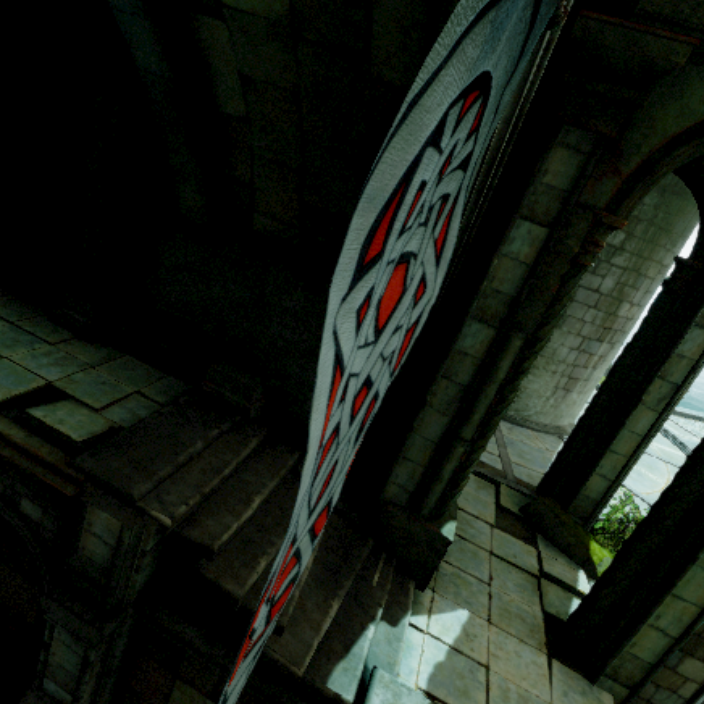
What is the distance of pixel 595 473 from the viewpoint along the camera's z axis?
1030 cm

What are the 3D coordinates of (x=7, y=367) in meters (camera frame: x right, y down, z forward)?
(-4.50, 0.20, 6.24)

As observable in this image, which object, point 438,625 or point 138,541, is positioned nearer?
point 138,541

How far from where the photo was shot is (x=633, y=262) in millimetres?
13828

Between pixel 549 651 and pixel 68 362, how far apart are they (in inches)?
303

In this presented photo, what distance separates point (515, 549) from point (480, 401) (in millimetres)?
3941

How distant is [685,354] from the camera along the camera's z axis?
9465mm

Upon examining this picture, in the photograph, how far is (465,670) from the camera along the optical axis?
6268mm

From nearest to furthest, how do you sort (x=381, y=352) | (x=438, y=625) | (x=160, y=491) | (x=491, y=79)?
(x=491, y=79) < (x=381, y=352) < (x=160, y=491) < (x=438, y=625)

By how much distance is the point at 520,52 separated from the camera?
216 centimetres

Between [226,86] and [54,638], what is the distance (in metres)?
6.22

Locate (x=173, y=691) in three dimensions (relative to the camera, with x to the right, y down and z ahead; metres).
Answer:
(-2.08, 3.93, 5.69)

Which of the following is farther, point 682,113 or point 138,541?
point 682,113

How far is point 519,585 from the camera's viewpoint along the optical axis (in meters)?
8.23

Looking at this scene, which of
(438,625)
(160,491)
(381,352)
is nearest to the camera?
(381,352)

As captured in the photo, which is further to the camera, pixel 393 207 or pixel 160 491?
pixel 160 491

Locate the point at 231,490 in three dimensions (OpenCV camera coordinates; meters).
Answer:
(-1.48, 1.67, 6.08)

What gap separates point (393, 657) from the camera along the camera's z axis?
5.83m

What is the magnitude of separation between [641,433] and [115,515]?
9038 millimetres

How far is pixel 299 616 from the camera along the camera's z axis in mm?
5419

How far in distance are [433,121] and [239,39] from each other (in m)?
4.14

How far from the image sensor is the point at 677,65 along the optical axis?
502 centimetres

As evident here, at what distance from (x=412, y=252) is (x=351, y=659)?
4.82m
